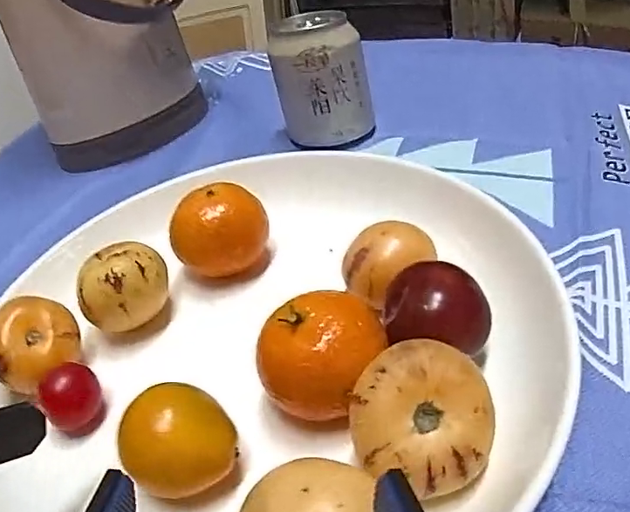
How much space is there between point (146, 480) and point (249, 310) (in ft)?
0.334

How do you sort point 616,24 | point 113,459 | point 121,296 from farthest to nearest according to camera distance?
point 616,24, point 121,296, point 113,459

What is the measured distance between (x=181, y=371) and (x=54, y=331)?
0.058m

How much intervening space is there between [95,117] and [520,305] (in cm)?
37.8

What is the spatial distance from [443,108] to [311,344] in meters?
0.294

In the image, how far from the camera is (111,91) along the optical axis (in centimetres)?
41.7

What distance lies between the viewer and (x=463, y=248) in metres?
0.230

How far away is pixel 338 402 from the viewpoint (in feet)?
0.552

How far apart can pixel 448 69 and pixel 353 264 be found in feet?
1.077

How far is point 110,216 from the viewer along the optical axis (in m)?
0.285

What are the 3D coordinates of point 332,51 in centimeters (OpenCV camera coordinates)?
(1.4, -13.5, 33.7)

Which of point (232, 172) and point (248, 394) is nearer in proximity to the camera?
point (248, 394)

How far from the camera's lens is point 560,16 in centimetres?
111.5

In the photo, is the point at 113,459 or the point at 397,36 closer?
the point at 113,459

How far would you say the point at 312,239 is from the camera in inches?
10.81

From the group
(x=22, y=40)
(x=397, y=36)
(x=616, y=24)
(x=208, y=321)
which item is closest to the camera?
(x=208, y=321)

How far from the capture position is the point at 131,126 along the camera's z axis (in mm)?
437

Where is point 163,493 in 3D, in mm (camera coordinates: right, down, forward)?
(-49, 76, 157)

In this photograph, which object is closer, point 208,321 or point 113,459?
point 113,459

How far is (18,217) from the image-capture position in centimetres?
40.7

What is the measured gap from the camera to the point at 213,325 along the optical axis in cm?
23.8

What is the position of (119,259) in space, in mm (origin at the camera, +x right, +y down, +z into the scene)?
(-84, 0, 222)

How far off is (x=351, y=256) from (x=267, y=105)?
28.7 centimetres
